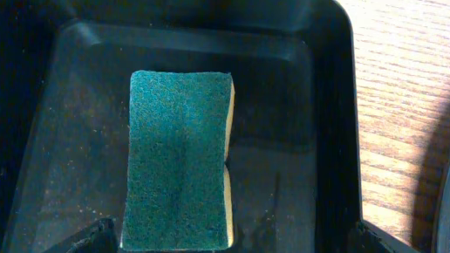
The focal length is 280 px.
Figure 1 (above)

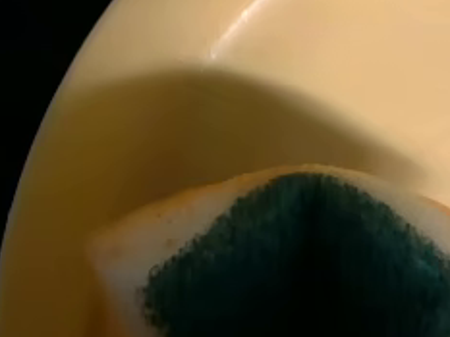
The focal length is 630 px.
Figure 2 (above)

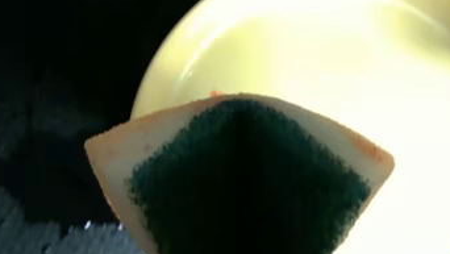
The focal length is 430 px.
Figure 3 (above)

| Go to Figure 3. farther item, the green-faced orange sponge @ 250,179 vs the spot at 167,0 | The spot at 167,0. |
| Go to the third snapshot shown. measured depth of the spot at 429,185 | 201 millimeters. |
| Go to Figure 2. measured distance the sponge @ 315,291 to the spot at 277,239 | 7 millimeters. |
